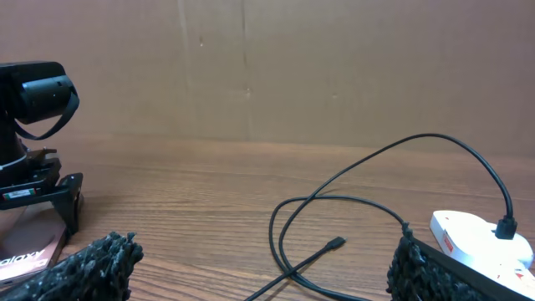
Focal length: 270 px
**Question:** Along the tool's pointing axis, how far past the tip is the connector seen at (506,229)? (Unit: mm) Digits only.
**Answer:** 137

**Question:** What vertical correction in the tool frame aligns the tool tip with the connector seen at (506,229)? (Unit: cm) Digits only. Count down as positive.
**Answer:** 10.9

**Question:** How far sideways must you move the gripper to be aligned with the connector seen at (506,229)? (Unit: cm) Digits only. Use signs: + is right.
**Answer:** 23.5

